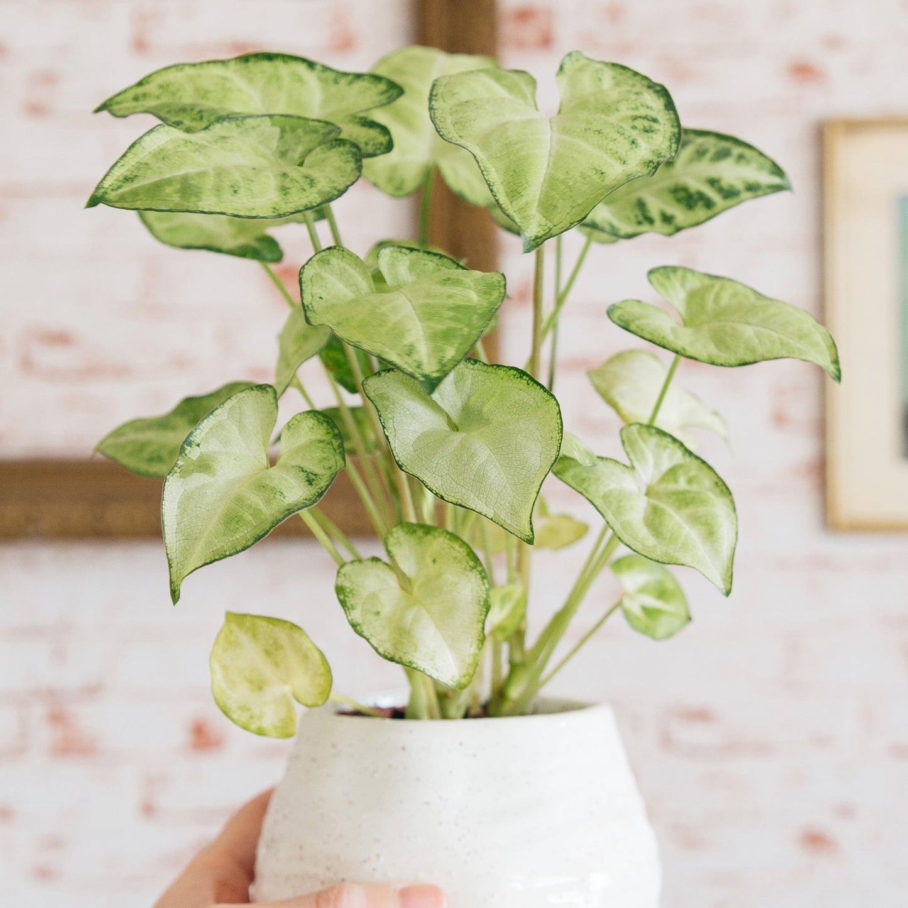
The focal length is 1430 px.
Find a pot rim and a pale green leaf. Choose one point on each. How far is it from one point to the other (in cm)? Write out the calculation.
Pot rim: pixel (401, 698), depth ≈ 56.4 cm
Pale green leaf: pixel (261, 96), depth ≈ 45.7 cm
Difference across the image ≈ 21.5 cm
Depth difference = 56.4 - 45.7 = 10.7 cm
Distance = sqrt(difference across the image^2 + depth difference^2) = sqrt(21.5^2 + 10.7^2) = 24.0 cm
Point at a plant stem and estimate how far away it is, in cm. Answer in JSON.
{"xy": [557, 631], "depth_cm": 52.4}
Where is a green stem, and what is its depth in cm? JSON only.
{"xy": [556, 328], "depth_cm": 52.4}
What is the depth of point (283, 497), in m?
0.408
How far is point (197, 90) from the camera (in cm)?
44.6
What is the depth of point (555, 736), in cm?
47.6
